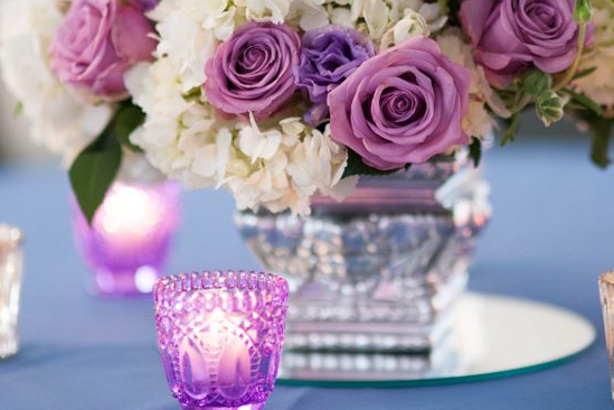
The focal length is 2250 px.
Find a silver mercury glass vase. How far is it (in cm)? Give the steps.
Location: (376, 259)
Edges: (290, 296), (489, 207)
Size in pixels = sqrt((489 - 290)^2 + (296 - 207)^2) = 218 px
True size: about 12.1 cm
Depth = focal length * true size / size in pixels = 2250 * 12.1 / 218 = 124.9 cm
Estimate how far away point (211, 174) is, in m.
1.159
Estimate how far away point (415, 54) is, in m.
1.118
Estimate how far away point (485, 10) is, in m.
1.157
